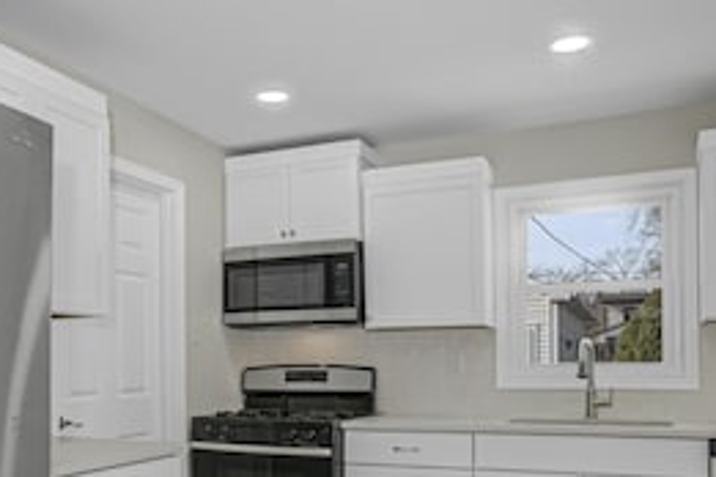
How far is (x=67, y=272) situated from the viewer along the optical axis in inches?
105

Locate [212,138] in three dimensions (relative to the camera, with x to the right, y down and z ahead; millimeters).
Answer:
(-818, -529, 4418)

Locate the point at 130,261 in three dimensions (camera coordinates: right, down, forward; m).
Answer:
(-1.13, 0.13, 3.81)

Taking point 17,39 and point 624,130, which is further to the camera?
point 624,130

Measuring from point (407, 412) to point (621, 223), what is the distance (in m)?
1.48

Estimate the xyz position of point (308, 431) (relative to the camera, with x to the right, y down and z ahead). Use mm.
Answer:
(-247, 951, 3721)

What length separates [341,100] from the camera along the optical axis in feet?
12.9

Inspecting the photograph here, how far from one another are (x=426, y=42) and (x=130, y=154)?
1.48 m

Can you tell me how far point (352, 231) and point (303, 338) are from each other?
2.48 feet

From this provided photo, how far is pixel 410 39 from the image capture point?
3.27m

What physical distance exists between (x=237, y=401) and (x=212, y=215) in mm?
1095

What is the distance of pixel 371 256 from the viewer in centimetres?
422

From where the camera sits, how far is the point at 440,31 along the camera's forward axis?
10.5ft

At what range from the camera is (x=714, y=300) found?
11.9 feet

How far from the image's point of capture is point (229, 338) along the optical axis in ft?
14.8

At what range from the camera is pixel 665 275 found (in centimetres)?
405

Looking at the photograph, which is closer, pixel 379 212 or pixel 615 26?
pixel 615 26

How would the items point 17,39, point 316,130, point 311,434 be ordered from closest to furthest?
point 17,39
point 311,434
point 316,130

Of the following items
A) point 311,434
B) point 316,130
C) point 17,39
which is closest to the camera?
point 17,39

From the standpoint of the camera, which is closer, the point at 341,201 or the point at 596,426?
the point at 596,426

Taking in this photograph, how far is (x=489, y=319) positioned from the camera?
4.11 metres

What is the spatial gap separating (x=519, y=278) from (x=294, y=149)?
1.41 metres

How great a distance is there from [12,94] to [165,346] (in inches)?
71.1
